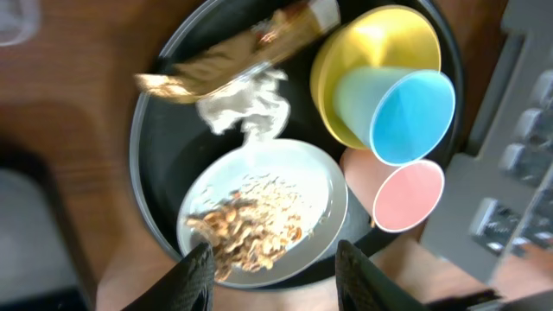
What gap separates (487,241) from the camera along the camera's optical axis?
1.140 feet

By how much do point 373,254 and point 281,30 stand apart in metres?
0.315

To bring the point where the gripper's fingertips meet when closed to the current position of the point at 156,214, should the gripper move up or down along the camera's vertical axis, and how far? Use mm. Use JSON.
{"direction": "down", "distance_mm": 22}

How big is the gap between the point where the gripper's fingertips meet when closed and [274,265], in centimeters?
26.5

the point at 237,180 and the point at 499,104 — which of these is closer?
the point at 237,180

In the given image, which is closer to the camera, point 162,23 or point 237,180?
point 162,23

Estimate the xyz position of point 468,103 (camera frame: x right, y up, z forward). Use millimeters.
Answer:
(240, 67, 349)

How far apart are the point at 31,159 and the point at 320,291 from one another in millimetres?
380

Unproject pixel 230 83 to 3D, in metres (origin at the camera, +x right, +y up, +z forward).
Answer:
(-0.036, 0.056, 0.215)

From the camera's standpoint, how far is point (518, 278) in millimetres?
604

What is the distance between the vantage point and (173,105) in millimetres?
242

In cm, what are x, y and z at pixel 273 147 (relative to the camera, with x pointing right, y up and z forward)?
(-0.4, 0.9, 27.3)

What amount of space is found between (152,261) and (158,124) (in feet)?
0.512

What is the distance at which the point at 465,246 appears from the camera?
372 mm

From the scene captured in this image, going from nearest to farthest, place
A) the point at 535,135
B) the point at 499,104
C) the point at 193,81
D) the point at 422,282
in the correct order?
the point at 193,81
the point at 535,135
the point at 499,104
the point at 422,282

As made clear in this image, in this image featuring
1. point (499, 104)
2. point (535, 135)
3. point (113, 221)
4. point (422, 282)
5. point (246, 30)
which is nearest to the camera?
point (246, 30)

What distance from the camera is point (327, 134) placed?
303 millimetres

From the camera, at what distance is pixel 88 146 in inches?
9.33

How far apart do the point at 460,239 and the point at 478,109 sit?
17.5cm

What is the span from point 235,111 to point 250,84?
26mm

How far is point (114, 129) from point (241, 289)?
24.0cm

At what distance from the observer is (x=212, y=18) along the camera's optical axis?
0.722 feet

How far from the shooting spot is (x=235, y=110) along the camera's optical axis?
23.1 centimetres

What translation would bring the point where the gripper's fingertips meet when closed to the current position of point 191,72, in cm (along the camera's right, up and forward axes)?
(-6.4, 9.8, 11.7)

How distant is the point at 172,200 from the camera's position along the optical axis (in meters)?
0.277

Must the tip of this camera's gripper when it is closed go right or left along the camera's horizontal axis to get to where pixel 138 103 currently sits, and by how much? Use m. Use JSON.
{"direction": "left", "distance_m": 0.108}

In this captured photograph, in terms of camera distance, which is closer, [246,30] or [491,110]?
[246,30]
